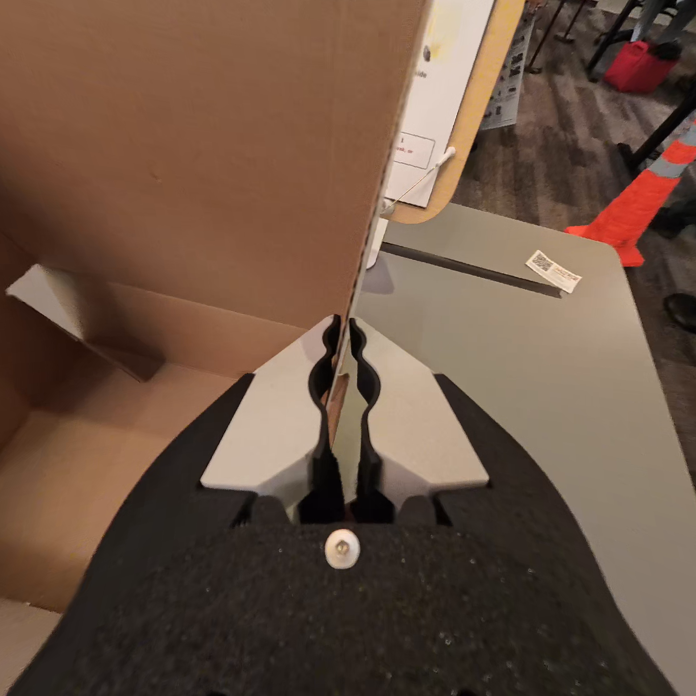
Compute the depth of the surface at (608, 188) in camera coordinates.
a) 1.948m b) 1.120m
a

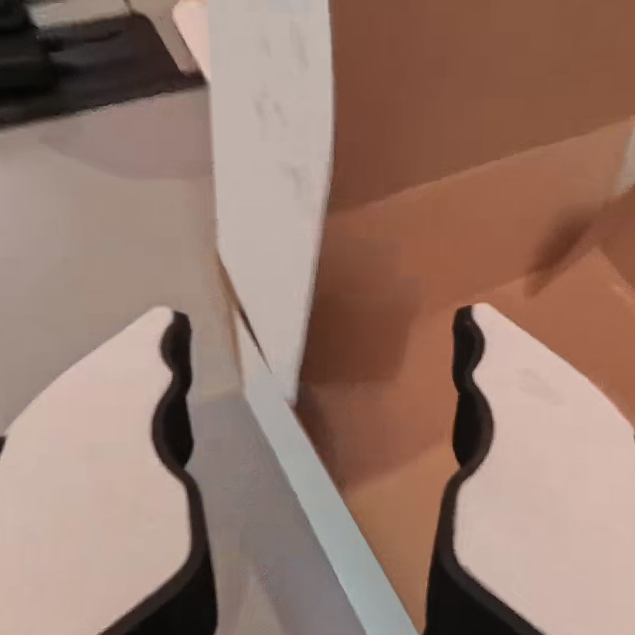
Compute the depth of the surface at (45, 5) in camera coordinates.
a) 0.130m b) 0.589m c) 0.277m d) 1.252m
b

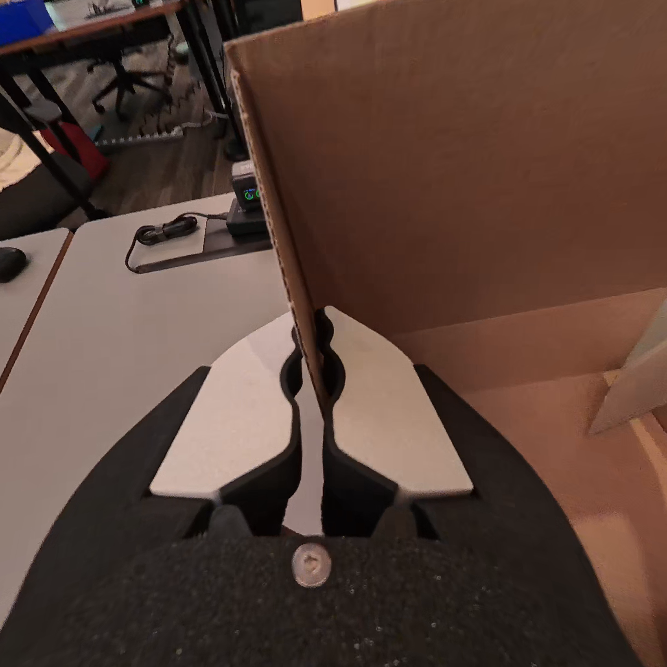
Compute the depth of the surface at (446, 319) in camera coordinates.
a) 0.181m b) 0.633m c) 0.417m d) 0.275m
d

